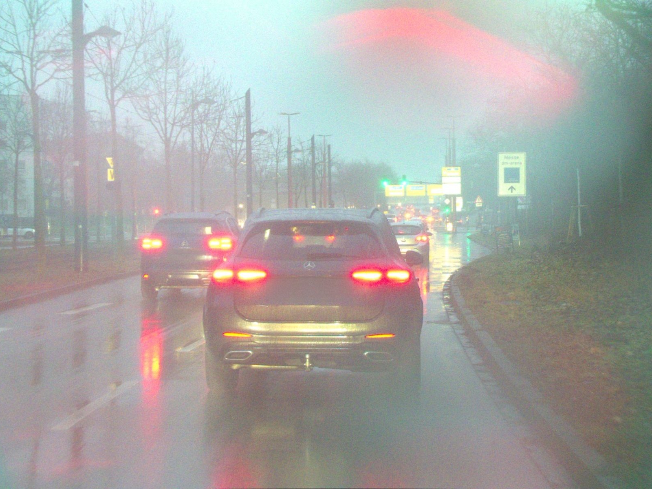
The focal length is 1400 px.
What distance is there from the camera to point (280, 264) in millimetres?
11027

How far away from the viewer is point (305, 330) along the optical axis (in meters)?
11.0

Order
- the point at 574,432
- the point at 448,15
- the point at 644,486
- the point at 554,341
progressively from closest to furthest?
the point at 644,486, the point at 574,432, the point at 554,341, the point at 448,15

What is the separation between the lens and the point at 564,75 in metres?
53.4

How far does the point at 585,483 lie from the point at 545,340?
8.46 metres

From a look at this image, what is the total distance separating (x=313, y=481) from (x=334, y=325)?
47.7 inches

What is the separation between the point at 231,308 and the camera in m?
11.0

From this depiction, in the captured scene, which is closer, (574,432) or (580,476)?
(580,476)

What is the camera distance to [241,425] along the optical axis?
10872mm

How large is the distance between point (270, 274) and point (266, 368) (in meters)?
0.74

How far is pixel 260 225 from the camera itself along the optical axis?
11005 millimetres

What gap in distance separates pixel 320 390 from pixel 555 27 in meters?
44.3

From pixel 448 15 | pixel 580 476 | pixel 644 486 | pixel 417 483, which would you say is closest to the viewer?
pixel 644 486

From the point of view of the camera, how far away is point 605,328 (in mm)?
17835

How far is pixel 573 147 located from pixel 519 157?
2.06m

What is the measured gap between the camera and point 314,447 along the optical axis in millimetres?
10899

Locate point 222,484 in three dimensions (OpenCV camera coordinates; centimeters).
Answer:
(-80, 185, 1084)

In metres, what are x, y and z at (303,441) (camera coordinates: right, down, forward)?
(-0.17, 1.53, 10.87)

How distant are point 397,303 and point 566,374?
2683 millimetres

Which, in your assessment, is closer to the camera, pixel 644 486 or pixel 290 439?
pixel 644 486

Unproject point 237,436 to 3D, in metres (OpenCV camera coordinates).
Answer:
(-0.69, 1.49, 10.89)

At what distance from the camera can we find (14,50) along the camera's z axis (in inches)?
1220

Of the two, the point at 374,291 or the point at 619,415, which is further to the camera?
the point at 374,291
